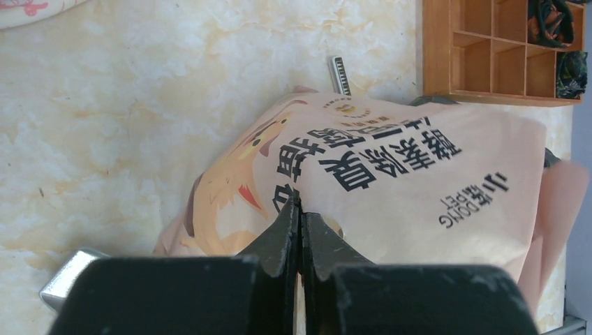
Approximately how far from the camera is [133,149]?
30.8cm

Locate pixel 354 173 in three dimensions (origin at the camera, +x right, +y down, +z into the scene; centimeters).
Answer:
(2.6, 0.3, 14.5)

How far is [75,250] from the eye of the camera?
0.956 ft

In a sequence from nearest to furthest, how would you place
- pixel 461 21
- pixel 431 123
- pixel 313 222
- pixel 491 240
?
pixel 313 222 → pixel 491 240 → pixel 431 123 → pixel 461 21

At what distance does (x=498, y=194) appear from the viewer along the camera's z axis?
0.15 m

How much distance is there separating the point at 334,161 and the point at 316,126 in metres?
0.05

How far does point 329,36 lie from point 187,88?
0.19 metres

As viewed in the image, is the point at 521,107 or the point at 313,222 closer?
the point at 313,222

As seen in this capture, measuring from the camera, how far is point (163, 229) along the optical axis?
32.3 centimetres

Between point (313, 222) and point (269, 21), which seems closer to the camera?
point (313, 222)

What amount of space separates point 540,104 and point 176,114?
61.9 centimetres

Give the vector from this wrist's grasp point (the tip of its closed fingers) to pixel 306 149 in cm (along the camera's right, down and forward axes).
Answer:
(0.3, -2.9, 1.0)

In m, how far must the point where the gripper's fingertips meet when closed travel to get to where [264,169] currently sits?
0.04

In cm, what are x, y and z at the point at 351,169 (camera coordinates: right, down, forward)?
(2.5, 0.1, 14.7)

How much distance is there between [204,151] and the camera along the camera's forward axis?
337 millimetres

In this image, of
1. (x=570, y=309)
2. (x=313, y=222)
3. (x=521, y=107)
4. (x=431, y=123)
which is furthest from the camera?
(x=570, y=309)

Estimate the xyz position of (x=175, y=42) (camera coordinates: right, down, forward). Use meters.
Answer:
(-0.134, -0.133, 0.320)

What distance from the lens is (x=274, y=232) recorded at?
0.10 meters

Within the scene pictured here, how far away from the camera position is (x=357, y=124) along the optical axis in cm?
19.3

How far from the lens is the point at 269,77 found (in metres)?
0.36

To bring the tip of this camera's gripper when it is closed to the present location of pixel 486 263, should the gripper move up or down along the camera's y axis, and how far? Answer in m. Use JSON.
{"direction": "down", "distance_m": 0.022}

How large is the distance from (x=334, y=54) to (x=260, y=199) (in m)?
0.29

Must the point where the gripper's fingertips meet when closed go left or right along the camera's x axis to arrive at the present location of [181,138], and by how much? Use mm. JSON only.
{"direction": "left", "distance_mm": 129}

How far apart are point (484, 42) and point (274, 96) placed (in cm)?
34.0

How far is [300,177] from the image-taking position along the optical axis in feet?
0.48

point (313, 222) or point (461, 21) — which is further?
point (461, 21)

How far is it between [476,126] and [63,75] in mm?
355
